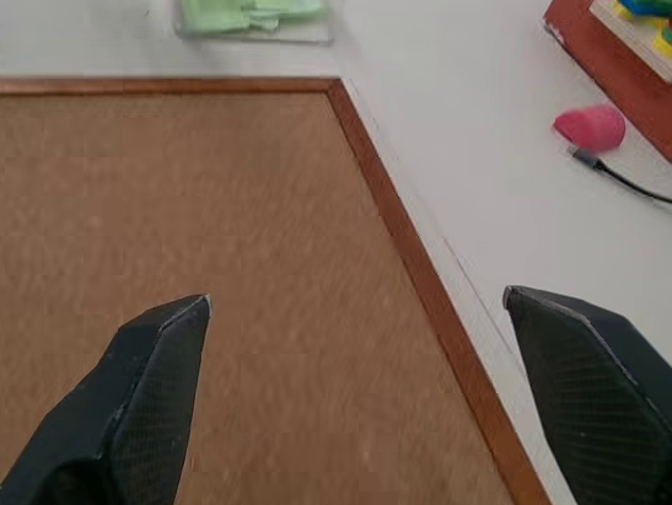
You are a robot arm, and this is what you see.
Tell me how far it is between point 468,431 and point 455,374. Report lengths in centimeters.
roughly 3.1 cm

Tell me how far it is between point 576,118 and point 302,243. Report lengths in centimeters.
roughly 29.9 cm

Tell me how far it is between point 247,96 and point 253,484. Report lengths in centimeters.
roughly 27.3 cm

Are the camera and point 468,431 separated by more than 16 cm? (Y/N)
Y

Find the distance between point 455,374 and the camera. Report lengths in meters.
Point 455,374 sits about 0.264 m away.

